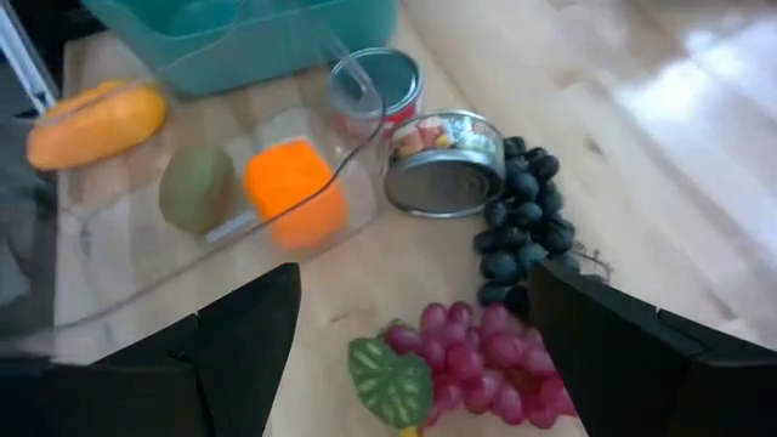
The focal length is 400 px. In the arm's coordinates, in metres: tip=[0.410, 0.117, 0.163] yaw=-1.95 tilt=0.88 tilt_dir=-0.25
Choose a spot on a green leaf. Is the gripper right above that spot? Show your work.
Green leaf: pixel (393, 382)
Spot straight below the gripper: (440, 360)
Error right in the picture ≈ -0.025 m
Error up in the picture ≈ -0.012 m
Picture right, in the arm's axes = (cos(yaw), sin(yaw)) = (cos(-1.95), sin(-1.95)) = (-0.370, -0.929)
Picture up, in the arm's axes = (-sin(yaw), cos(yaw)) = (0.929, -0.370)
Move = error right * picture right + error up * picture up = -0.025 * (-0.370, -0.929) + (-0.012) * (0.929, -0.370) = (-0.002, 0.028) m
Goal = tip + move = (0.410, 0.117) + (-0.002, 0.028) = (0.408, 0.145) m
Distance to move = sqrt((-0.002)^2 + 0.028^2) = 0.028 m
Lined up (within 0.02 m)? 0.028 >= 0.02, so no
